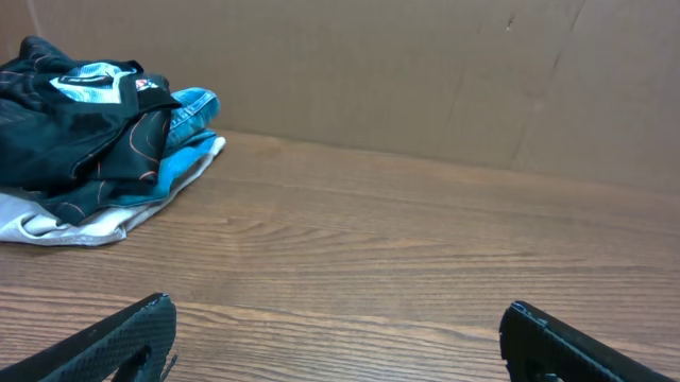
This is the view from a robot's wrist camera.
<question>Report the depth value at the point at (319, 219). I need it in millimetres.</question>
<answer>That's 420 millimetres.</answer>
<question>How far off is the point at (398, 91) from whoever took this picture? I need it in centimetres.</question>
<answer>57.7 centimetres, roughly.</answer>
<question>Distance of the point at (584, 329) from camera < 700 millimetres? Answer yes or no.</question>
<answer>Yes</answer>
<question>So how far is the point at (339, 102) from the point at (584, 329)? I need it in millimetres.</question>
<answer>Somewhere around 453 millimetres.</answer>
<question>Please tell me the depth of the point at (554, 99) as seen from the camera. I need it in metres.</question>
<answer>Maybe 0.585 metres.</answer>
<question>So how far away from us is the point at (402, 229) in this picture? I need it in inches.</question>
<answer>It's about 16.9 inches away.</answer>
